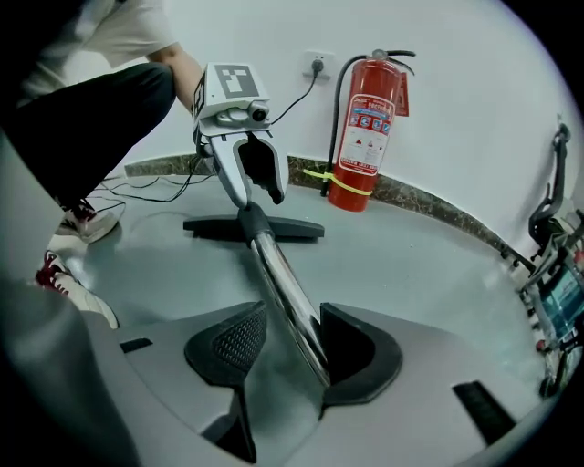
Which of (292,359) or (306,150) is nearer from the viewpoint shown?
(292,359)

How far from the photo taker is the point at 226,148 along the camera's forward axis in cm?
14.6

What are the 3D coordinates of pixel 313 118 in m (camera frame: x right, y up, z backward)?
(0.066, 0.386, -0.372)

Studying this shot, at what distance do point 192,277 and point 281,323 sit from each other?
15.3 centimetres

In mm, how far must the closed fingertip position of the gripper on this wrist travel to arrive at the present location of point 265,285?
98

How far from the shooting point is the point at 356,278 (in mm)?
220

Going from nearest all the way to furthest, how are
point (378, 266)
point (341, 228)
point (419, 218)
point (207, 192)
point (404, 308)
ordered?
1. point (404, 308)
2. point (378, 266)
3. point (341, 228)
4. point (207, 192)
5. point (419, 218)

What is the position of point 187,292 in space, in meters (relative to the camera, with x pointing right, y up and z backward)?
(-0.155, -0.084, -0.164)

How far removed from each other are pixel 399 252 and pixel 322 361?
31.1 cm

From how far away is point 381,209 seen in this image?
44.8 centimetres

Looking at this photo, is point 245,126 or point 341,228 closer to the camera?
point 245,126

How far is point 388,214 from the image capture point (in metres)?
0.42

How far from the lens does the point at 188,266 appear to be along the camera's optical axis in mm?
196

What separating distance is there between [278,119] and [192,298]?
54.0 cm

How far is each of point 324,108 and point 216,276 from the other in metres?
0.54

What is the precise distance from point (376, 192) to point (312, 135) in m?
0.32

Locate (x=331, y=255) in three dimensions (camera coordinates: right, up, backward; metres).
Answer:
(0.072, -0.040, -0.255)

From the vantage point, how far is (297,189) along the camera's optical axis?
483mm

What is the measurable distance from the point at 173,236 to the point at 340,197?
443mm

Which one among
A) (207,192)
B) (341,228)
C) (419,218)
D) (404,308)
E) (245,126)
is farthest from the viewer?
(419,218)

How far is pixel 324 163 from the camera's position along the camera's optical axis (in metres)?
0.45

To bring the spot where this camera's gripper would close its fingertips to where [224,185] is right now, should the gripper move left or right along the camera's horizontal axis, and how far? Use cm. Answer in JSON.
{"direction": "left", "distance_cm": 8.1}

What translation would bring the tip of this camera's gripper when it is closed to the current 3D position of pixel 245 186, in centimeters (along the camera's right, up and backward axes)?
(-5.1, 11.2, -5.0)

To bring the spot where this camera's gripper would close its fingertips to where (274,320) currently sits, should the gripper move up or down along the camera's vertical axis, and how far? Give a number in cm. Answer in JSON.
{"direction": "down", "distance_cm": 5.6}

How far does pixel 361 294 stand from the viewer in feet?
0.65

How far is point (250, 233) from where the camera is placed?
168 mm

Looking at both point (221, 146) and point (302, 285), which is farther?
point (302, 285)
